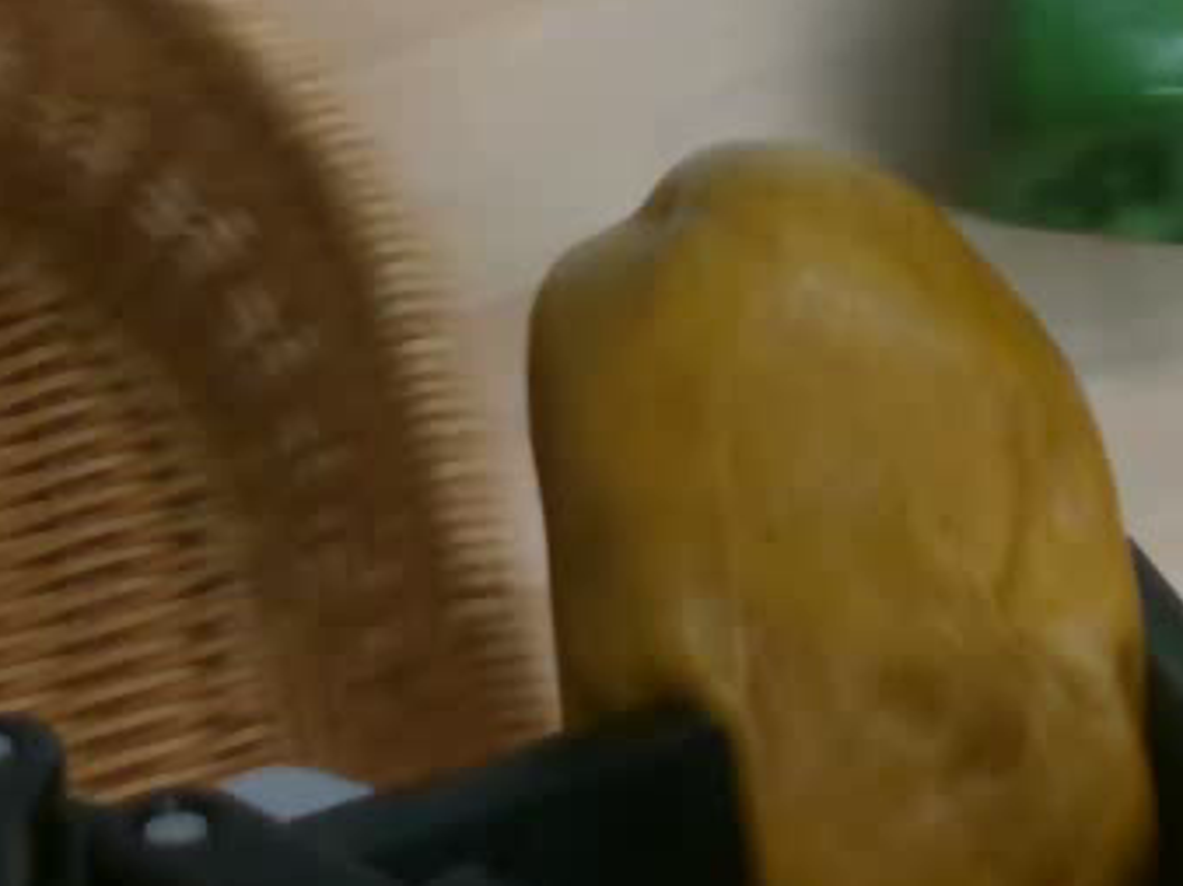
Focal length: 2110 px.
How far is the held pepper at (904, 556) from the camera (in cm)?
15.4
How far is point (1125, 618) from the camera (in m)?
0.150
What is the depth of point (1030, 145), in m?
0.309
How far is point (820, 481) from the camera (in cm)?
15.3
